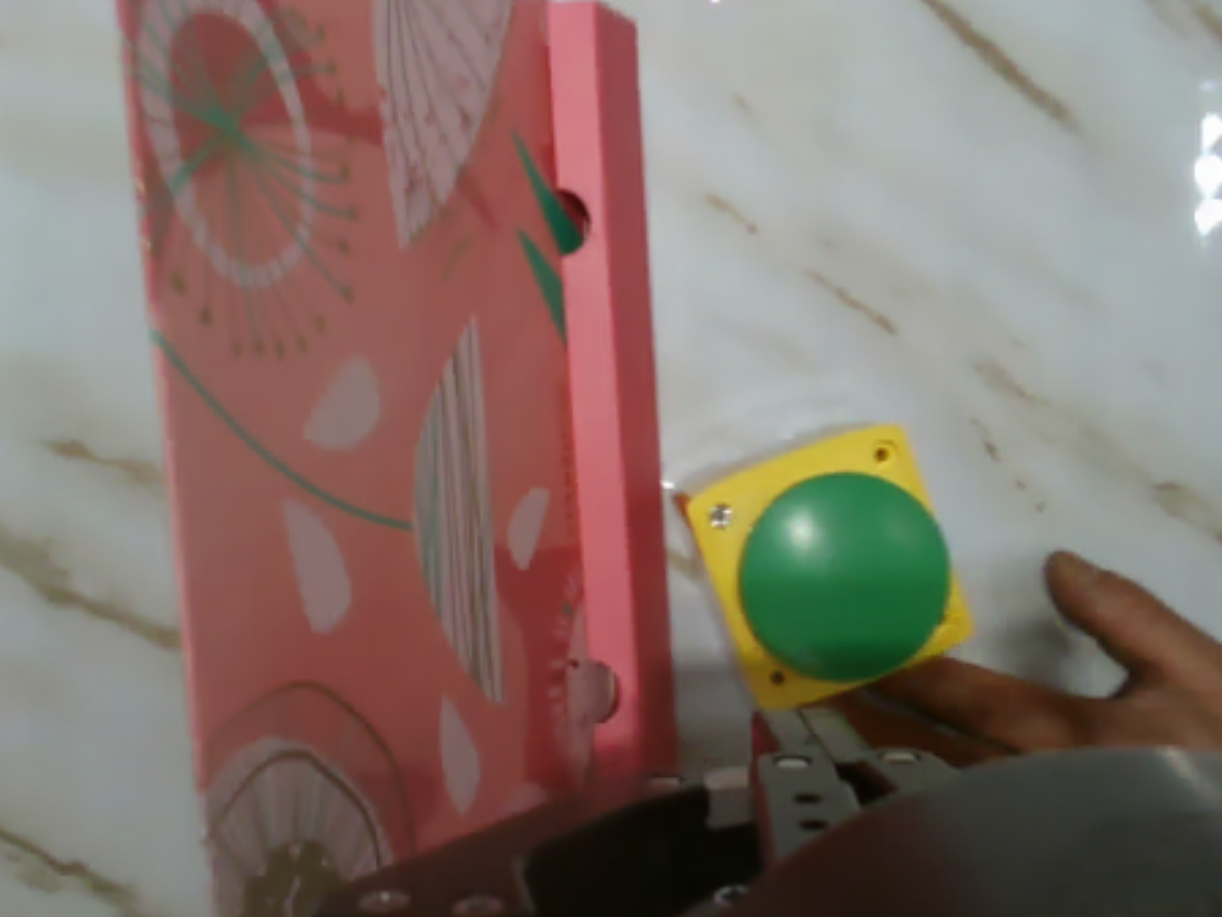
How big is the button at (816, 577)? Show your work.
True span ≈ 5.9 cm
Edges: (740, 577), (950, 577)
Apparent span = 950 − 740 = 210 px
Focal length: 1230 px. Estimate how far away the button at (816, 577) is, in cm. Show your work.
Distance = focal length × true span ÷ apparent span = 1230 × 5.9 ÷ 210 = 34.6 cm
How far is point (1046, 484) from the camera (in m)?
0.440
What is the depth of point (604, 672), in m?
0.407
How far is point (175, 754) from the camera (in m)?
0.430
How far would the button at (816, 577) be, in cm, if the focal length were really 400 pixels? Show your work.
Distance = focal length × true span ÷ apparent span = 400 × 5.9 ÷ 210 = 11.2 cm
